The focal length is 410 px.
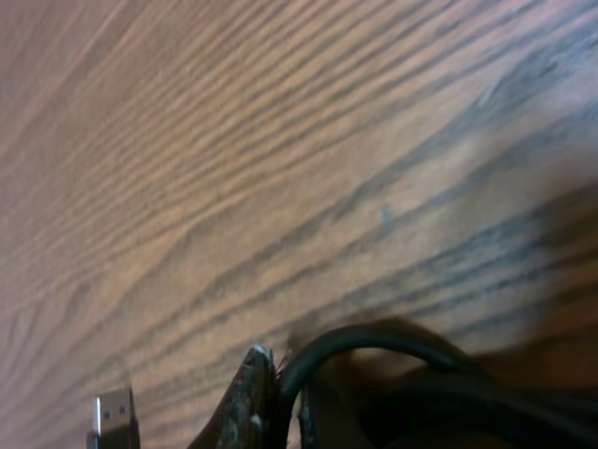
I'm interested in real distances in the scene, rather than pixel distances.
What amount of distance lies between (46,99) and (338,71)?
166 mm

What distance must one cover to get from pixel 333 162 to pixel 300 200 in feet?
0.044

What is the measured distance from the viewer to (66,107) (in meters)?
0.183

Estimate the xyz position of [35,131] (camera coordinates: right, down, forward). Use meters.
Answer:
(-0.134, -0.047, 0.203)

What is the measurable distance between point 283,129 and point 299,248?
3.3cm

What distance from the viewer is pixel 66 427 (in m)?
0.186

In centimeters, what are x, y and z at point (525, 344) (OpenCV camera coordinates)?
(4.3, 2.3, 7.6)

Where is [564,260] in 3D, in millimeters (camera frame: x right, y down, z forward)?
(48, 6, 73)

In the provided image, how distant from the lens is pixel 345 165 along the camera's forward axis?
0.324 ft

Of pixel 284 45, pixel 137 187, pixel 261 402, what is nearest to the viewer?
pixel 261 402

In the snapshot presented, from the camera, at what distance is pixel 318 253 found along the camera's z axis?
0.339 feet

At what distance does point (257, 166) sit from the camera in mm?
116

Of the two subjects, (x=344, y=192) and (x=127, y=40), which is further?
(x=127, y=40)

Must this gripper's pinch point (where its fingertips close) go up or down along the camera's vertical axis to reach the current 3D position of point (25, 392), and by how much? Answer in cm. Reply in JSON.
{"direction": "down", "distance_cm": 5.5}

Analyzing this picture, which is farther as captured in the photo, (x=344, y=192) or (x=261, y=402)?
(x=344, y=192)

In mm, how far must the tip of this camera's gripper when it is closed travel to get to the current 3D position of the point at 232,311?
34

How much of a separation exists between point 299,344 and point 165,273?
60 millimetres

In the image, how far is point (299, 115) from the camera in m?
0.106

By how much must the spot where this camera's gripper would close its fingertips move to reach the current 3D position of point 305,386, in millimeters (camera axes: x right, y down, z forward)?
(2, -4, -19)

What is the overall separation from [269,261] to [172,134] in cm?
5.9

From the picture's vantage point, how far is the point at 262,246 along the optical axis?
11.5 centimetres

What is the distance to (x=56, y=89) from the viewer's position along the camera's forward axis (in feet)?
0.621

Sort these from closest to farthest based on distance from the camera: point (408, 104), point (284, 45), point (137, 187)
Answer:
point (408, 104) → point (284, 45) → point (137, 187)

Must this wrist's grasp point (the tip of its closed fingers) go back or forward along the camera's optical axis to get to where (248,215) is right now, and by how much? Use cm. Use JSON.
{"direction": "forward", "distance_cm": 2.3}

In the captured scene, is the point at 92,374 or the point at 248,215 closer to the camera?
the point at 248,215

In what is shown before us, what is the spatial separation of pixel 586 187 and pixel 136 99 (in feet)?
0.469

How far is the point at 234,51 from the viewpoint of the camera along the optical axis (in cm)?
12.0
